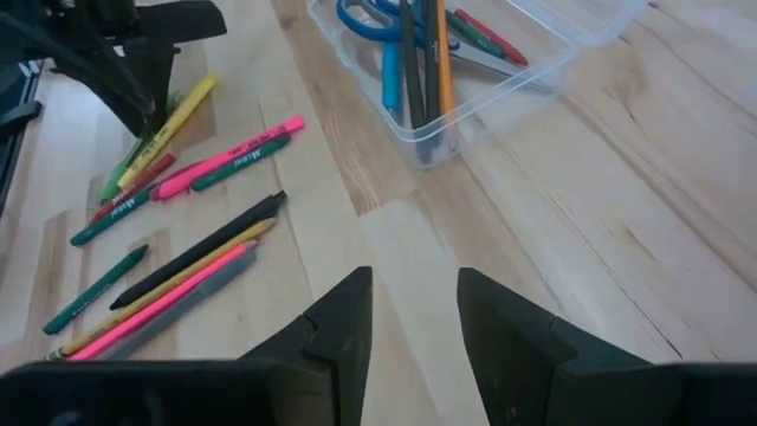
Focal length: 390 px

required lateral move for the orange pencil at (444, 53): Right
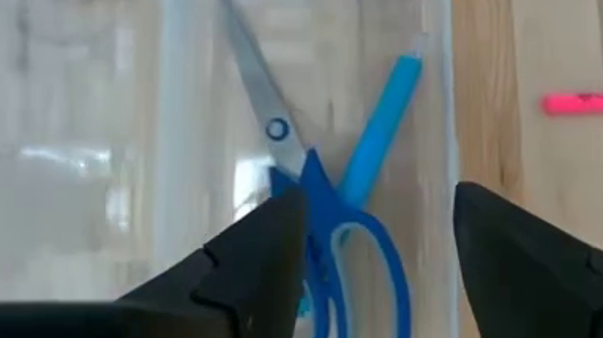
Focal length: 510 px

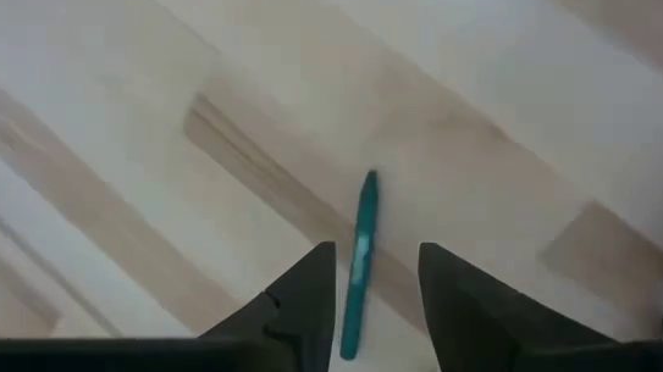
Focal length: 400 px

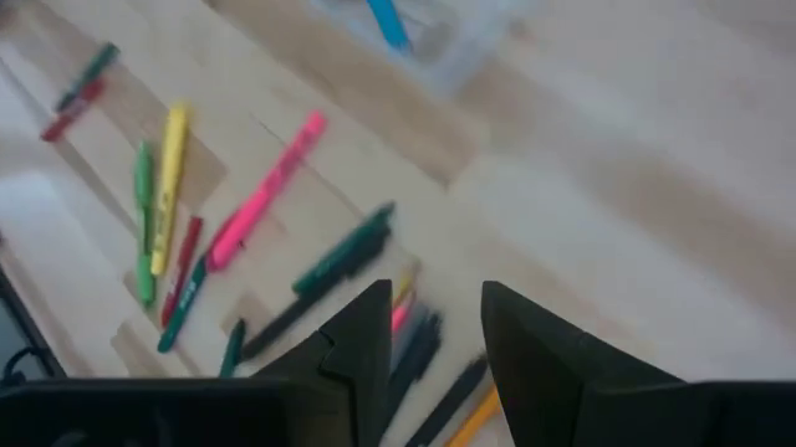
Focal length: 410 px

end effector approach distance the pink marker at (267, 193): 0.177 m
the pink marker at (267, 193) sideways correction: Left 0.103 m
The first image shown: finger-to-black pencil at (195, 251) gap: 0.213 m
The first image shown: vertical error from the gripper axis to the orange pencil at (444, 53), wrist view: Up 0.069 m
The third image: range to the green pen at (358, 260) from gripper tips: 0.065 m
